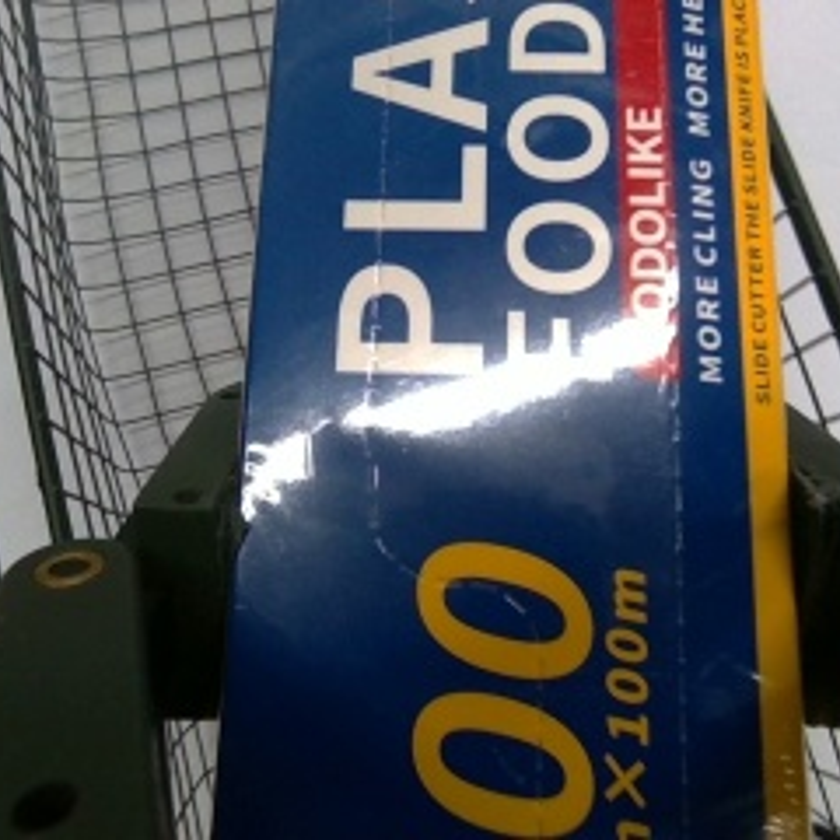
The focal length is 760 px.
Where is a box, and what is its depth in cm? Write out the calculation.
Position in the image: (509, 666)
Edge pixels: (246, 420), (782, 420)
Apparent size = 782 - 246 = 536 px
Physical size ≈ 5.4 cm
Distance from the camera = focal length * physical size / apparent size = 760 * 5.4 / 536 = 7.7 cm
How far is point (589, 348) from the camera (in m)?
0.077
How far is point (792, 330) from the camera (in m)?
0.231
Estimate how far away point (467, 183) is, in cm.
8.2
